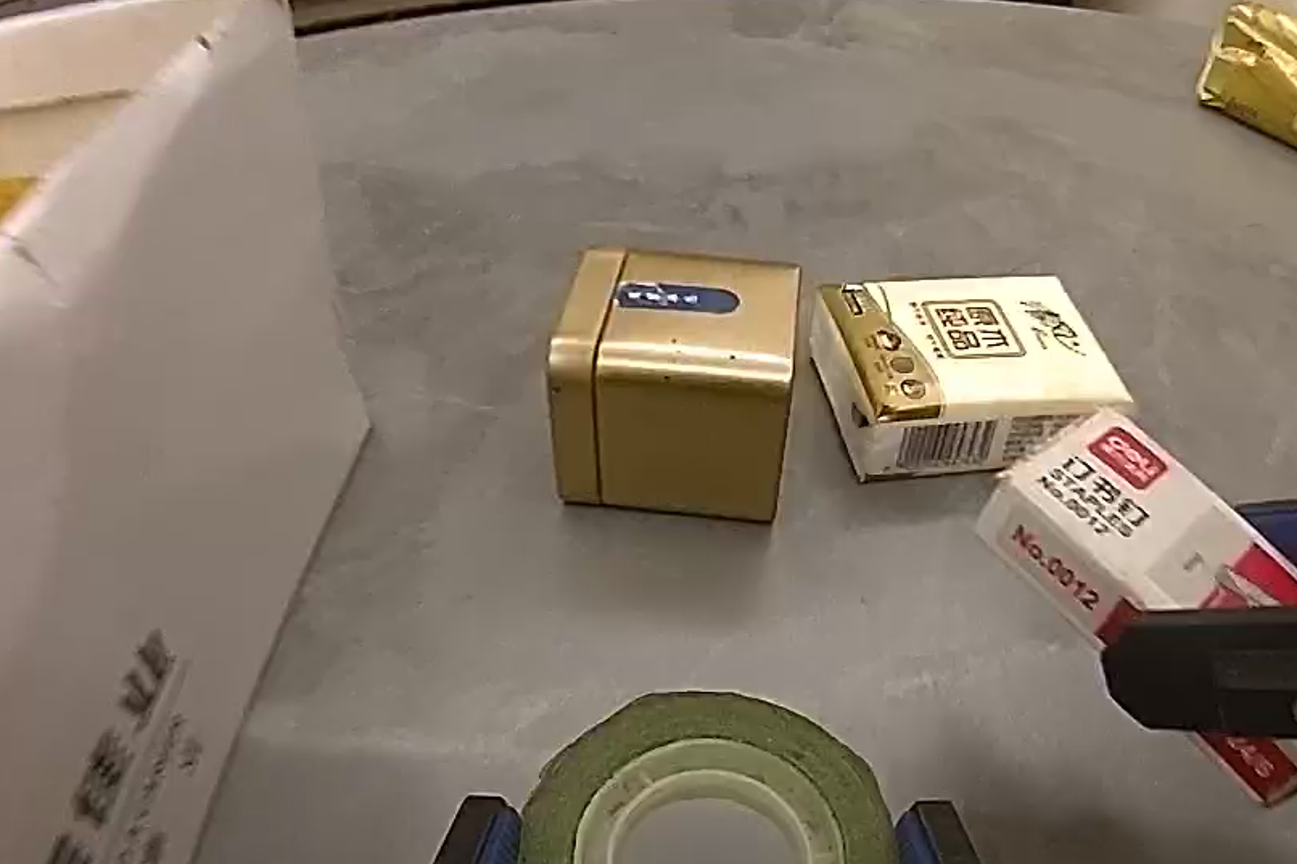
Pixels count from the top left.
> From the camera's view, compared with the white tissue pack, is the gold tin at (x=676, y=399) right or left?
Left.
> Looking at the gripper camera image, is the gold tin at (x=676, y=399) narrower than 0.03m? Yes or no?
No.
